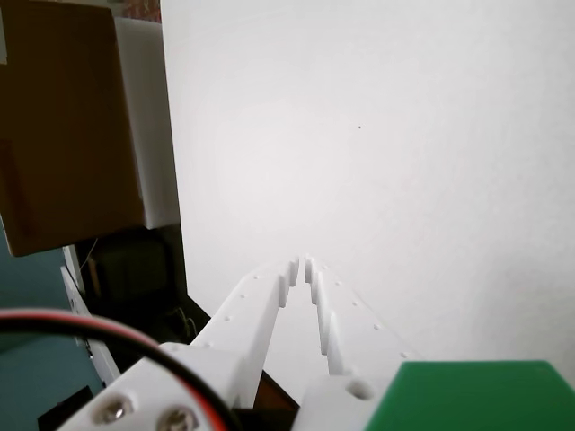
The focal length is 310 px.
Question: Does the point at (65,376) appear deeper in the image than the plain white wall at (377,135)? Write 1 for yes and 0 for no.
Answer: 1

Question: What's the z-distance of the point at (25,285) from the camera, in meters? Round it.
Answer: Roughly 2.94 m

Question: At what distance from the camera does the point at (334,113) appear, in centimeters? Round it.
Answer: Roughly 21 cm

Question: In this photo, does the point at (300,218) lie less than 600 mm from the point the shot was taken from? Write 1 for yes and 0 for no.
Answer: 1

